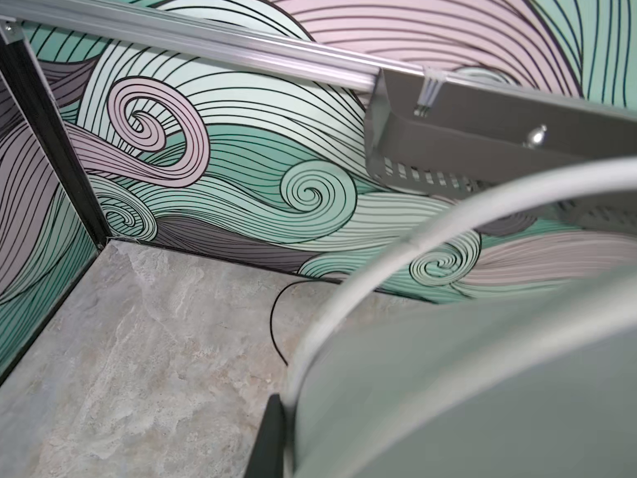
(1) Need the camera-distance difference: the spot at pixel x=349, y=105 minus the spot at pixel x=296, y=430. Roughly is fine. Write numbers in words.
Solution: three hundred twenty-five millimetres
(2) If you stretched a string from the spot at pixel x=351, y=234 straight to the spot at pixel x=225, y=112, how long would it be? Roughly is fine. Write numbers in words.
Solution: three hundred three millimetres
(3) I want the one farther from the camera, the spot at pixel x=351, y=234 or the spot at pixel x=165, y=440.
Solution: the spot at pixel x=351, y=234
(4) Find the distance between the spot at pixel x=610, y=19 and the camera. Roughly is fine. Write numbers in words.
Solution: three hundred thirty millimetres
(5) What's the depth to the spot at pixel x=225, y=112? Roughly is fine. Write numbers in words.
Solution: four hundred twelve millimetres
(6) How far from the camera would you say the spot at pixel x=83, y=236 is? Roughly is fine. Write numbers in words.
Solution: five hundred forty-three millimetres
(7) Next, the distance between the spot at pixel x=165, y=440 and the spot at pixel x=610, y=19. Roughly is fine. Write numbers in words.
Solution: seven hundred seven millimetres
